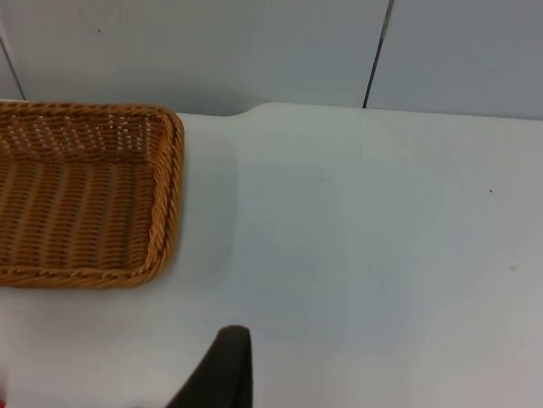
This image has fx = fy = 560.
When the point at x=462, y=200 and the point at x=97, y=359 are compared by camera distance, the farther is the point at x=462, y=200.
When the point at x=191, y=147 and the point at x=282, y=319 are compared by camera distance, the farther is the point at x=191, y=147.
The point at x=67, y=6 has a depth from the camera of 56.2 cm.
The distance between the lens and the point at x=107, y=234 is 51.7 cm.
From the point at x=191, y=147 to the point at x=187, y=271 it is 15.2 cm.
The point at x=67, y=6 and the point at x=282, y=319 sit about 37.2 cm from each other.
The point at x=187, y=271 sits 50.9 cm from the camera.
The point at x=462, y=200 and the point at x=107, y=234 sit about 35.3 cm from each other.
